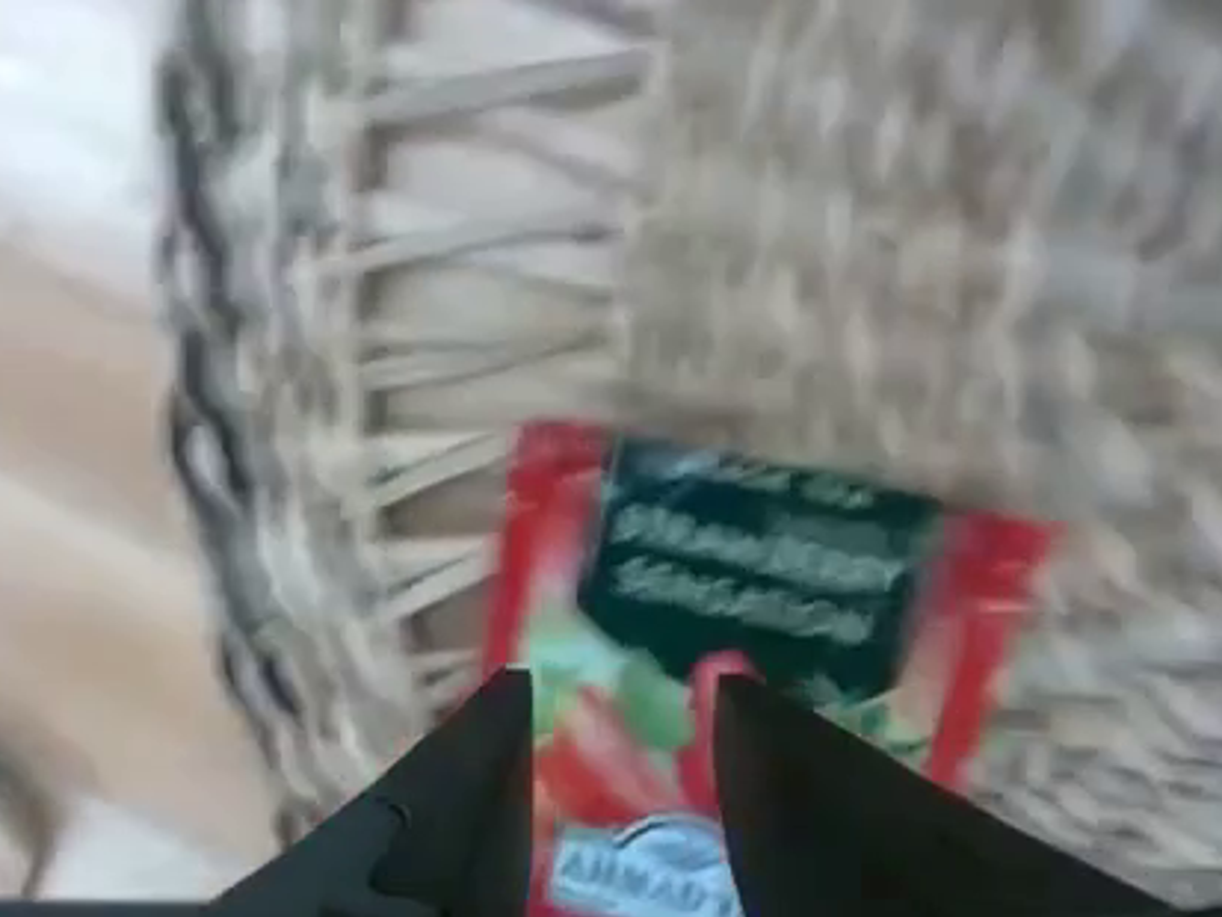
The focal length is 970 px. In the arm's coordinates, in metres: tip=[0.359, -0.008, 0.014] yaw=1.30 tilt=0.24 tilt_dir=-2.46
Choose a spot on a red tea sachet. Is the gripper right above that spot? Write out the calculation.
Red tea sachet: at (797, 593)
Spot straight below the gripper: (638, 663)
Error right in the image ~ 0.019 m
Error up in the image ~ 0.009 m
Image right, in the arm's axes = (cos(yaw), sin(yaw)) = (cos(1.30), sin(1.30)) = (0.267, 0.964)
Image up, in the arm's axes = (-sin(yaw), cos(yaw)) = (-0.964, 0.267)
Move = error right * image right + error up * image up = 0.019 * (0.267, 0.964) + 0.009 * (-0.964, 0.267) = (-0.004, 0.021) m
Goal = tip + move = (0.359, -0.008) + (-0.004, 0.021) = (0.355, 0.013) m
Length of the move = sqrt((-0.004)**2 + 0.021**2) = 0.021 m
Lined up (within 0.02 m)? 0.021 >= 0.02, so no
